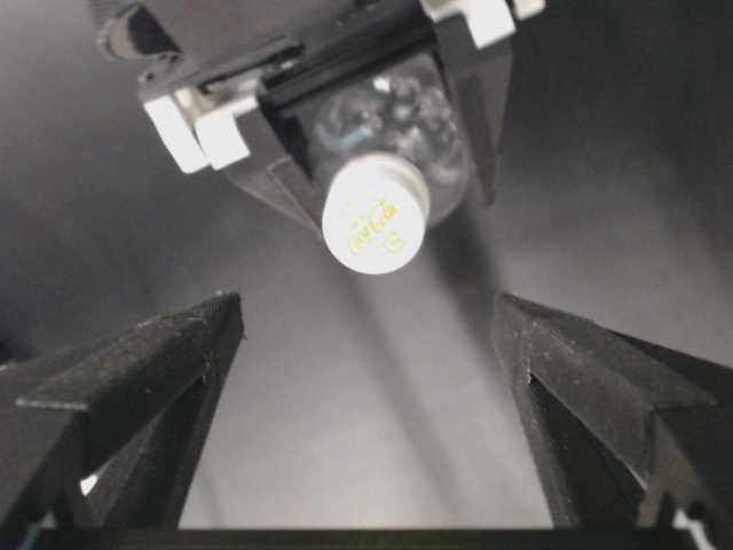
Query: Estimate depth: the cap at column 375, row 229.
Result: Around 217 millimeters
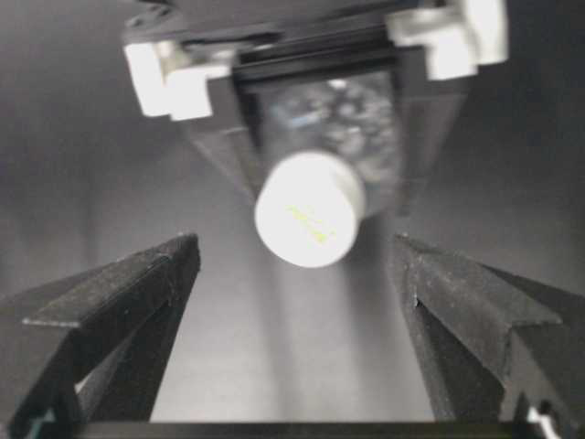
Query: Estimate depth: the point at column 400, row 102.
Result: Around 242 millimeters
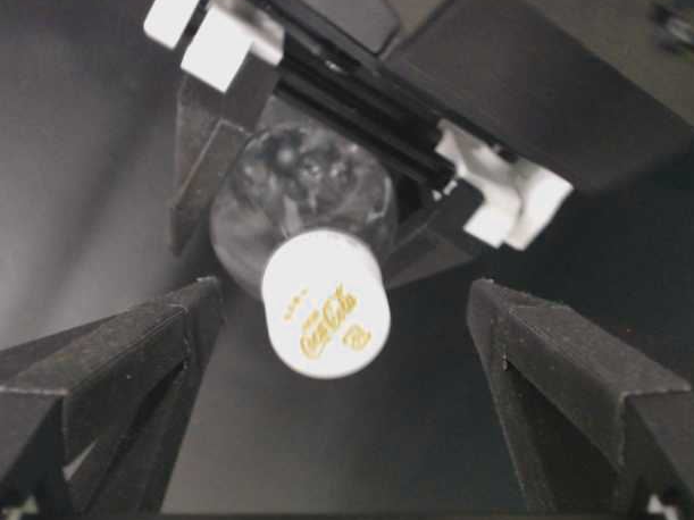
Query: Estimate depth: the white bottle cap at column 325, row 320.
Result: Around 178 millimeters
